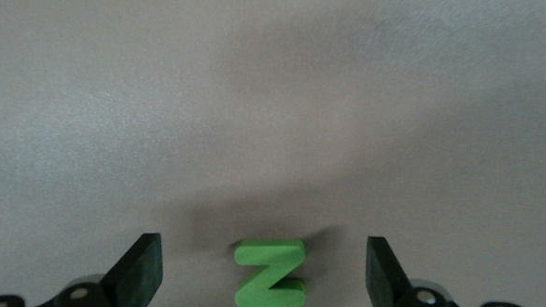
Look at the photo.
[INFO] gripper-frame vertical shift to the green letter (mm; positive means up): -17
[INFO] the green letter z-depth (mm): 167
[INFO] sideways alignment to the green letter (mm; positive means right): +1
